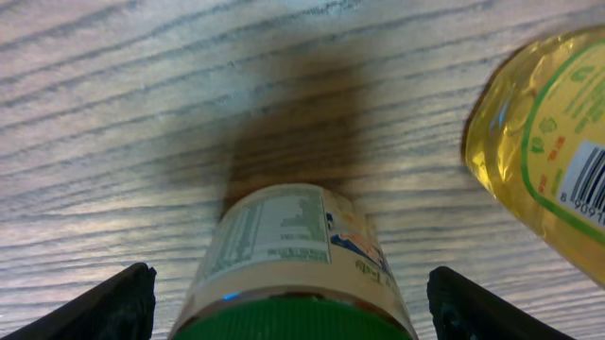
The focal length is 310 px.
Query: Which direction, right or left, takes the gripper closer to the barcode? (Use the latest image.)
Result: Right
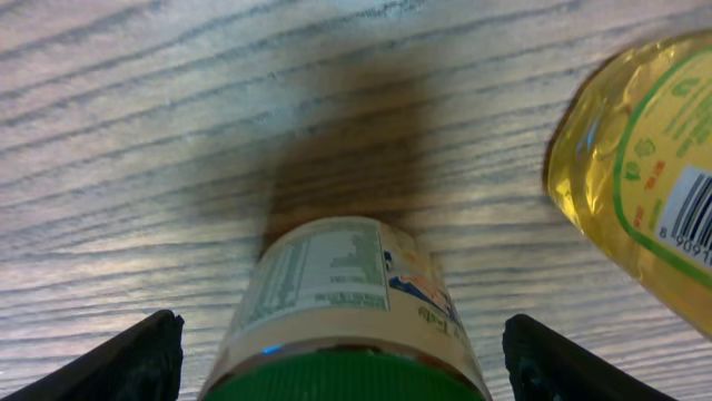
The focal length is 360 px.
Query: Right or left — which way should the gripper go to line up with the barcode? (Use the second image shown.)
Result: Right
